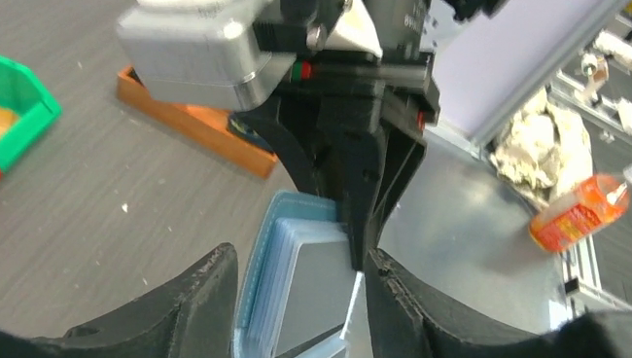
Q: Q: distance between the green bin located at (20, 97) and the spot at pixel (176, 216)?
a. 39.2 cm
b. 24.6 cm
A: b
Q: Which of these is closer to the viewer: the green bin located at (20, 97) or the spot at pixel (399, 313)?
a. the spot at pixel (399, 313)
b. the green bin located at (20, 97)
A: a
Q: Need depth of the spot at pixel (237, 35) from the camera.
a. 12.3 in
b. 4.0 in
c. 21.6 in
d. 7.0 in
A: b
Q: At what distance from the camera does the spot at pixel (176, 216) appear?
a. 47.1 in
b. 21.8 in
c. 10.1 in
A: b
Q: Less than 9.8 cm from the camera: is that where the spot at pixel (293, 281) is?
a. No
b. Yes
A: a
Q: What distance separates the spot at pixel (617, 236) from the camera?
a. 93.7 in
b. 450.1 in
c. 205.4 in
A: a
